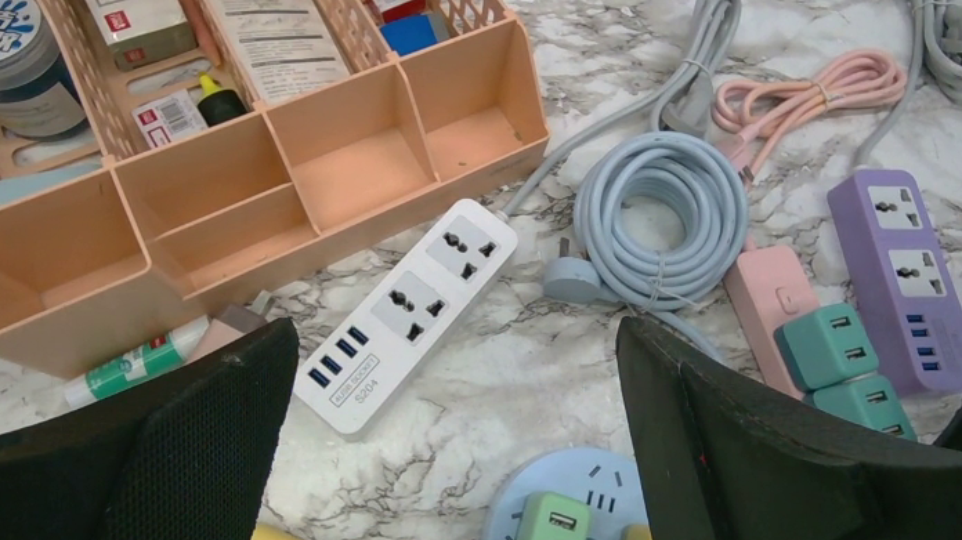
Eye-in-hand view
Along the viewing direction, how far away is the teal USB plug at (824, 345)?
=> about 0.327 m
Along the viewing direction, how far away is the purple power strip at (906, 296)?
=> about 0.391 m
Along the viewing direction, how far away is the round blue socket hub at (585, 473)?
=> about 0.326 m
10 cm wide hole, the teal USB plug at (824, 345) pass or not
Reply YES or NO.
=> YES
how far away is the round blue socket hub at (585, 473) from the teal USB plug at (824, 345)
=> about 0.149 m
